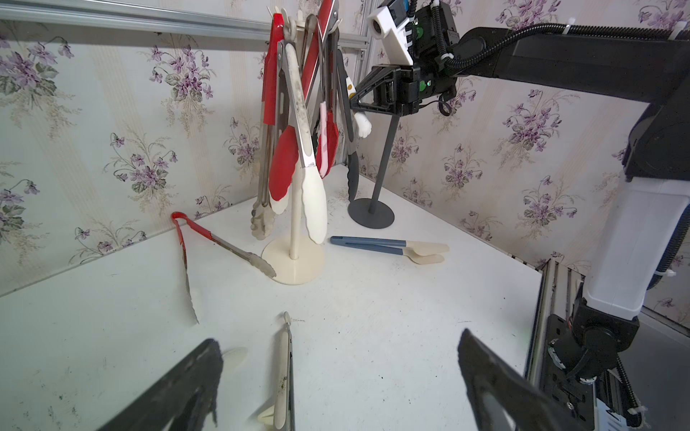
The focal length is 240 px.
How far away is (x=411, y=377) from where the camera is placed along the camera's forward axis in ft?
1.274

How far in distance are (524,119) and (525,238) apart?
0.317 meters

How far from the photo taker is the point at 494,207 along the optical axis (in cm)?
73.8

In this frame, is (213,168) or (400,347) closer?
(400,347)

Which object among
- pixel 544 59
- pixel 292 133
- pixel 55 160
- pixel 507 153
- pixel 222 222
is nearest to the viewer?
pixel 292 133

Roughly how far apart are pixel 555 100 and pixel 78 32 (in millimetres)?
925

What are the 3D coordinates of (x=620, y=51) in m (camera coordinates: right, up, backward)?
(0.319, 0.171, -0.276)

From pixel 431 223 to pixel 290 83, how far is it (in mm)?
585

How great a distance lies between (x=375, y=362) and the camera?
0.398 metres

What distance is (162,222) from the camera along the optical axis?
564mm

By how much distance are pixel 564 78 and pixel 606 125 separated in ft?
1.233

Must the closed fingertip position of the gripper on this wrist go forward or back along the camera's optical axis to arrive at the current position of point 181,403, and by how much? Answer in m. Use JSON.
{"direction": "back", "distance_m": 0.022}

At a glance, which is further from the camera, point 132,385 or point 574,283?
point 574,283

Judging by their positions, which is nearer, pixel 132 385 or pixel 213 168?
pixel 132 385

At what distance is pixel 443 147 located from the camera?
77.5cm

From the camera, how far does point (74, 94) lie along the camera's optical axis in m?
0.385

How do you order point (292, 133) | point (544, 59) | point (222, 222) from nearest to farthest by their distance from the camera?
point (292, 133)
point (544, 59)
point (222, 222)

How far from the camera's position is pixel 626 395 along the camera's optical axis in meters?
0.401

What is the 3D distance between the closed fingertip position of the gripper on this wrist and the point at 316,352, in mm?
345

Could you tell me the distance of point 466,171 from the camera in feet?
2.478

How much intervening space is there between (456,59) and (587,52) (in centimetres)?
15.1

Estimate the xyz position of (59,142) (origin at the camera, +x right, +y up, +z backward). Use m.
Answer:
(-0.457, 0.106, -0.393)

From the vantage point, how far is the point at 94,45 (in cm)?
37.6

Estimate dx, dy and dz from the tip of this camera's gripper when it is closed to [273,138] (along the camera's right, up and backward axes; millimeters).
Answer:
(-91, 144, -232)

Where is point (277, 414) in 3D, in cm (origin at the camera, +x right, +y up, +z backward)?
(-8.0, -23.8, -30.5)

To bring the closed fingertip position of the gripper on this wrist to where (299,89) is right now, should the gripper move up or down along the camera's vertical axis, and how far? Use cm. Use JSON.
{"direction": "up", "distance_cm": 18.3}

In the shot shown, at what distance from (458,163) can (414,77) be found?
18.98 inches
